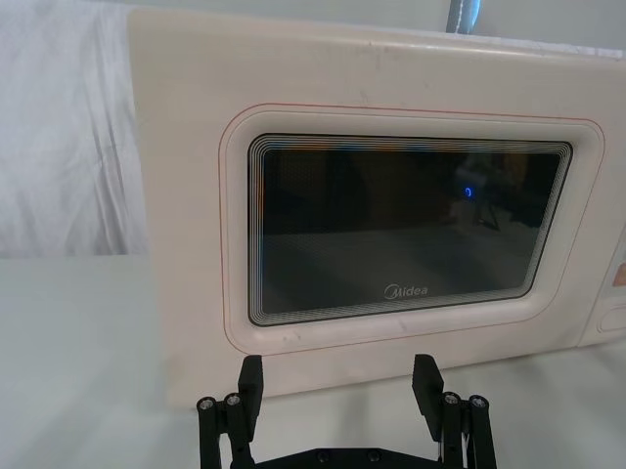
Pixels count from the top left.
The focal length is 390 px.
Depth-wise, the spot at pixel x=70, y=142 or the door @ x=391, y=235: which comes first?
door @ x=391, y=235
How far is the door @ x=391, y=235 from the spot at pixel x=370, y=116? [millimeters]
83
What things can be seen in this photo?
A microwave, a white cloth, a pale surface and a black two-fingered gripper are in view.
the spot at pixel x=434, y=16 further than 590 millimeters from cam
Yes.
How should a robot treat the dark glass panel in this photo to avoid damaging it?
It should avoid striking or pressing hard on the glass with its gripper fingers.
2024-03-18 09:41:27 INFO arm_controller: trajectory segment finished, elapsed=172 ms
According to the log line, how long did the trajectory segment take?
The trajectory segment took 172 ms.
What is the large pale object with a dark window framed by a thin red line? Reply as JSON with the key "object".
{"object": "microwave"}
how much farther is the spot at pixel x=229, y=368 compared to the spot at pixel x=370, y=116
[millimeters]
43
